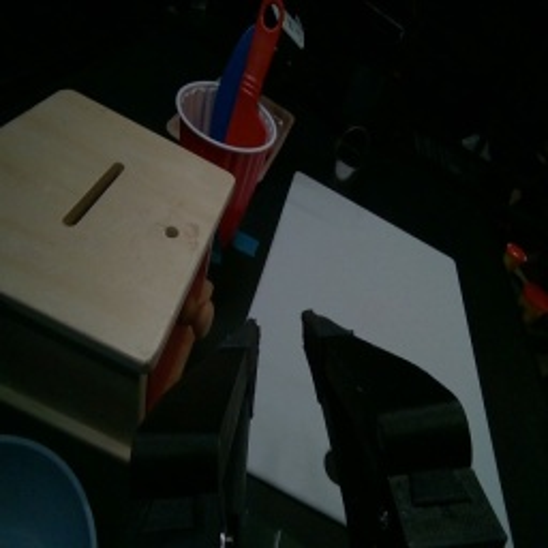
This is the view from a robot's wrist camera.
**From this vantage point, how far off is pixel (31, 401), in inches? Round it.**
About 9 inches

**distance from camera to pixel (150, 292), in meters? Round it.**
About 0.19 meters

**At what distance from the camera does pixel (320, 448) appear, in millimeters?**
About 286 millimeters

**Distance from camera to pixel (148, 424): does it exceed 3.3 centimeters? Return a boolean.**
True

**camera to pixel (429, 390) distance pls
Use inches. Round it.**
About 3 inches

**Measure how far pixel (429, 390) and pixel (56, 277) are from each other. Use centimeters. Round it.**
About 18 centimeters

